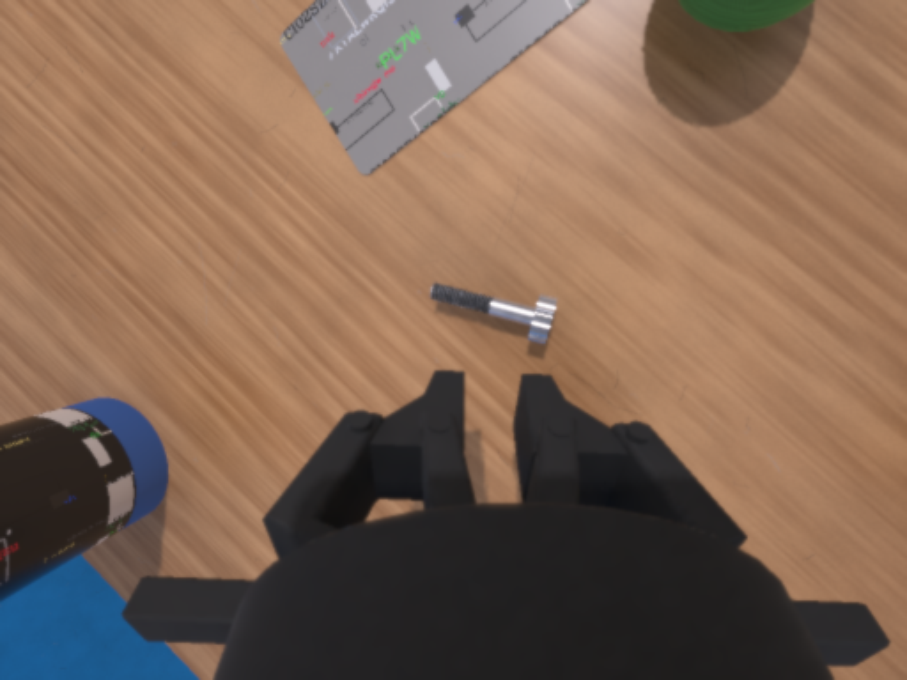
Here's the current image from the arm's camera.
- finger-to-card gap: 108 millimetres
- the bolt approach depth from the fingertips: 36 millimetres
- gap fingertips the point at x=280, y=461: 107 millimetres
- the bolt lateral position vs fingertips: right by 5 millimetres
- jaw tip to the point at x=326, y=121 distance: 109 millimetres
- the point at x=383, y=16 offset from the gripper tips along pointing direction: 94 millimetres
